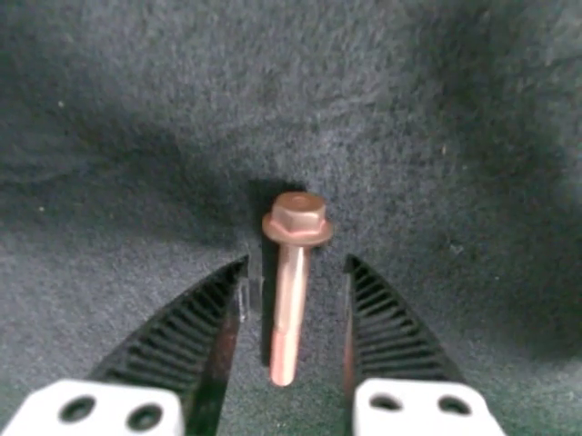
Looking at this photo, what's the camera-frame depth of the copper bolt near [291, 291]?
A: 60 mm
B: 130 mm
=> B
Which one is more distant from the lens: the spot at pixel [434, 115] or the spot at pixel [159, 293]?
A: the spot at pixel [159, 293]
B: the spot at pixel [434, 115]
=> A
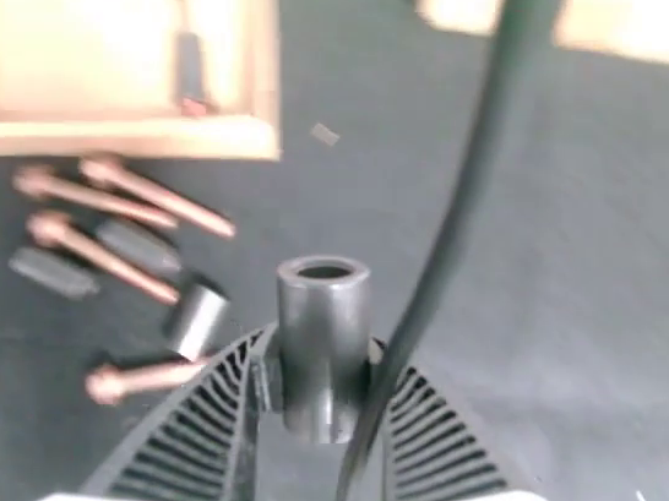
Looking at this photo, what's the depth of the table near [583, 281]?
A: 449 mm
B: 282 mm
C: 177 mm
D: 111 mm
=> B
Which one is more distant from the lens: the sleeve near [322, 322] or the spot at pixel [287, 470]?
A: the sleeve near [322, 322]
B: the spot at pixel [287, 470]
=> B
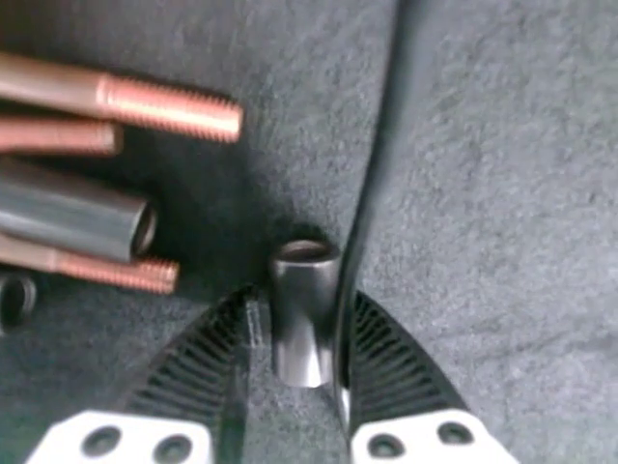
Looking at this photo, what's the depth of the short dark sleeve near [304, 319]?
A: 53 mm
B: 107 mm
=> B
